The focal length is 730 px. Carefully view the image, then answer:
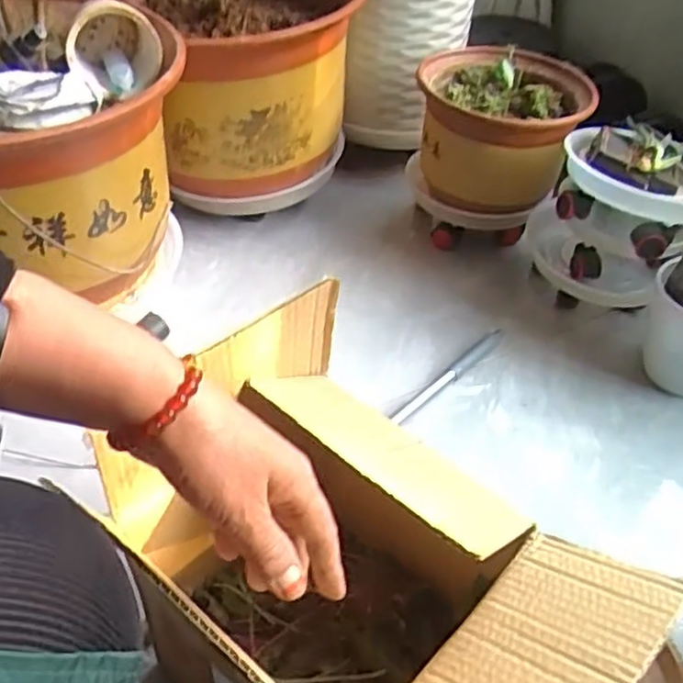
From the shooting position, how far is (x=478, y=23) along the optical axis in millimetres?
1562

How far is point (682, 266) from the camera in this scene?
3.111ft

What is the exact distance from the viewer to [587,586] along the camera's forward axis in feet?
1.651

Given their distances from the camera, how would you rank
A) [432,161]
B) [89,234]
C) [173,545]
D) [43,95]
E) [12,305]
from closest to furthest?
[12,305] < [173,545] < [43,95] < [89,234] < [432,161]

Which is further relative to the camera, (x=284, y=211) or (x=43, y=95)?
(x=284, y=211)

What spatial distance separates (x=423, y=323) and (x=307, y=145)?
1.060 feet

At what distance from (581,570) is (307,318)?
0.911 ft

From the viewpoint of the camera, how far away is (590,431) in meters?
0.960

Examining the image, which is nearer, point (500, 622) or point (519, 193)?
point (500, 622)

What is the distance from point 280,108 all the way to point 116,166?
12.62 inches

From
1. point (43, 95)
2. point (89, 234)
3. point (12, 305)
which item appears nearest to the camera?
point (12, 305)

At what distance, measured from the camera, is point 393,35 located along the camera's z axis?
1260 mm

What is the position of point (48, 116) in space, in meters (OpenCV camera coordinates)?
(-0.276, -0.212, 0.689)

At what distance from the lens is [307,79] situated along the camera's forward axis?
1.043m

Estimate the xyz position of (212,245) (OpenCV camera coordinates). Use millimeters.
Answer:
(-214, -159, 1212)

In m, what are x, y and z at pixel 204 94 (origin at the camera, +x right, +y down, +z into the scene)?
(-0.191, -0.345, 1.021)

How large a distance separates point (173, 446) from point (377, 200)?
104.4 centimetres

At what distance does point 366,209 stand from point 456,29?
0.347 m

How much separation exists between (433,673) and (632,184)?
29.65 inches

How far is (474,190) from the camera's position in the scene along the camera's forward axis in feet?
3.845

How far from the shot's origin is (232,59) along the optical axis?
980mm

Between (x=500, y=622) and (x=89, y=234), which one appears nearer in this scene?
(x=500, y=622)

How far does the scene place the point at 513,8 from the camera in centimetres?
152.1
